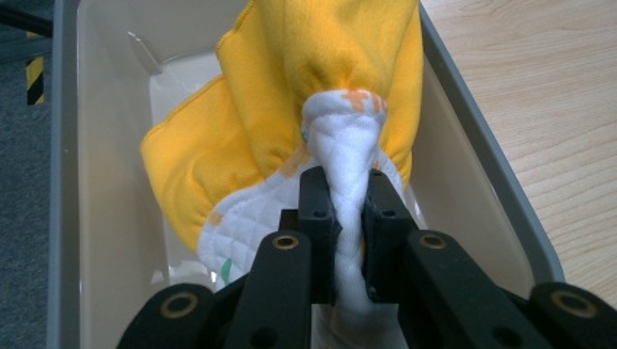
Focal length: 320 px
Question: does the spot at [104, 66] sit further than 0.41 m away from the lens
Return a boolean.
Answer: false

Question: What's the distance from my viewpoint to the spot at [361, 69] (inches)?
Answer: 3.7

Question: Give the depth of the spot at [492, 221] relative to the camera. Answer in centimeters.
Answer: 14.7

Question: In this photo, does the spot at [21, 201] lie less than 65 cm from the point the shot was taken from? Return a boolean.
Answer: false

